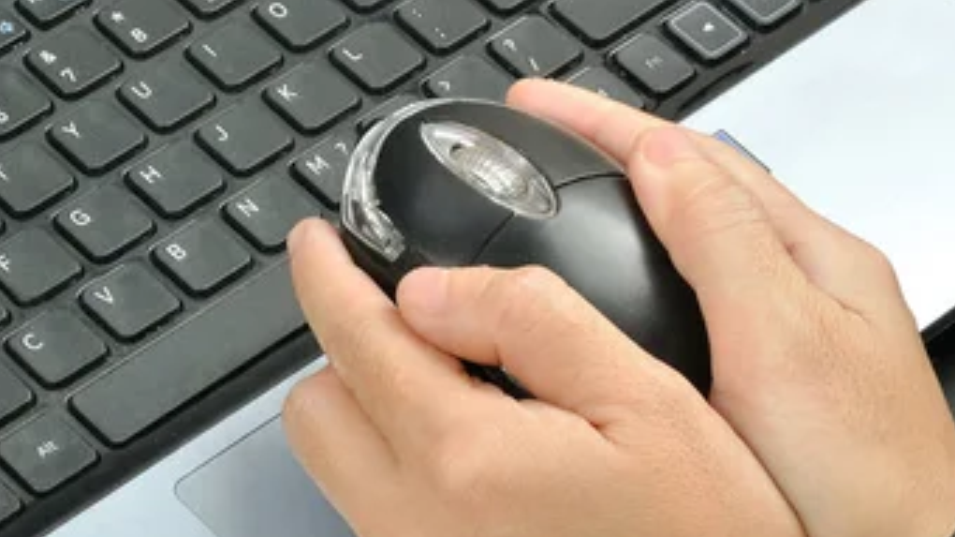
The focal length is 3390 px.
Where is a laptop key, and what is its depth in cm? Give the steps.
Pixel: (189, 358)
Edges: (88, 425), (293, 290)
Apparent size = sqrt((293 - 88)^2 + (425 - 290)^2) = 245 px
Actual size: about 5.5 cm
Distance from the camera = focal length * actual size / apparent size = 3390 * 5.5 / 245 = 76.1 cm
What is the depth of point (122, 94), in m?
0.792
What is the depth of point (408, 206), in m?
0.698
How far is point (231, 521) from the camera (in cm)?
73.9
